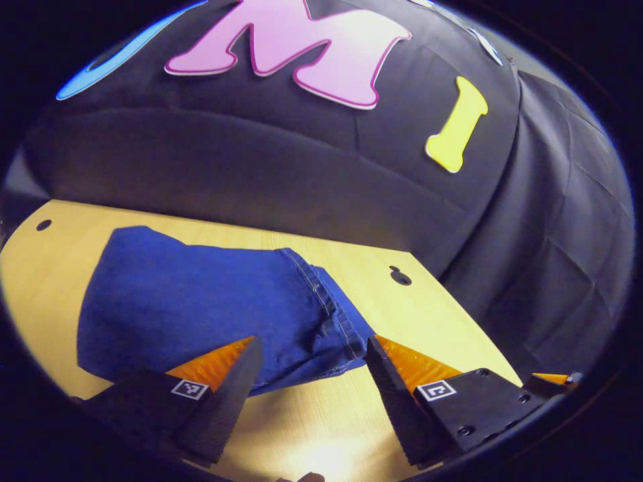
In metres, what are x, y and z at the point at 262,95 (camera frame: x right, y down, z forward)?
(-0.085, -0.249, 0.242)

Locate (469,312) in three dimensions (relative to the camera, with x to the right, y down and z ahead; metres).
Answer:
(0.547, 0.295, 0.607)

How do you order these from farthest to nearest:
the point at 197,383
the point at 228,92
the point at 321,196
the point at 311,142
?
the point at 321,196 > the point at 311,142 > the point at 228,92 > the point at 197,383

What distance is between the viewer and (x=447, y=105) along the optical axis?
30.4cm

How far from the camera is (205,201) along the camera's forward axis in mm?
358

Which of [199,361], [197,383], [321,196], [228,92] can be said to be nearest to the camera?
[197,383]

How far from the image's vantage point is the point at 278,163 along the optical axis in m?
0.336

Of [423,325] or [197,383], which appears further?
[423,325]

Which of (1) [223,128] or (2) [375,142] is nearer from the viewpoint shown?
(1) [223,128]

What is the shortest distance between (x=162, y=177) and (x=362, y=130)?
36.6 cm

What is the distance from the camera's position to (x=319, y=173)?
1.210 feet

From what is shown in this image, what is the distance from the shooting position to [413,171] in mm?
405

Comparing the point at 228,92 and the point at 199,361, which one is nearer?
the point at 199,361

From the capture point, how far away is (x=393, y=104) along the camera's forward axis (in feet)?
0.964

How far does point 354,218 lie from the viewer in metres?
0.468

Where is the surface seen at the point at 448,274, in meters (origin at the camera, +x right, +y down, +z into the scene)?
(0.458, 0.133, 0.668)

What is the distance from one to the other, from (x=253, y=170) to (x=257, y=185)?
35 millimetres

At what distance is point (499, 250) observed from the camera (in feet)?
1.798

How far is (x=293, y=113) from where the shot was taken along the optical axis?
27.7 centimetres

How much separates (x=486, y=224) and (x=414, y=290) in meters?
0.403

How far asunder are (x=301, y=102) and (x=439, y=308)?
53.3cm

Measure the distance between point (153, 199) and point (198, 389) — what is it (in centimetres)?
41.5

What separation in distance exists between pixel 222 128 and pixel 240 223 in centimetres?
22.4
